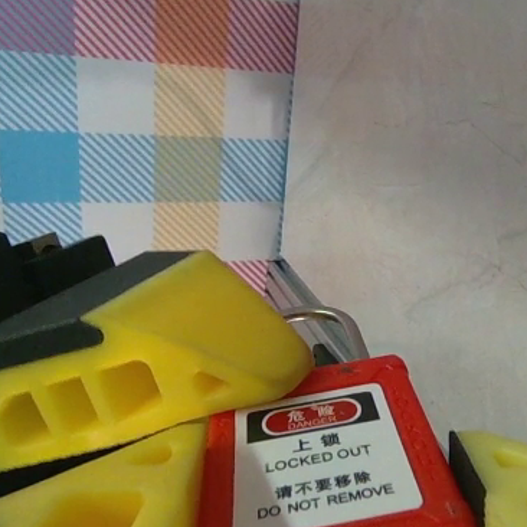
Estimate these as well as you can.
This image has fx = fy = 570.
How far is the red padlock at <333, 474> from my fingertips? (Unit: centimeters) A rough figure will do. 1 centimeter
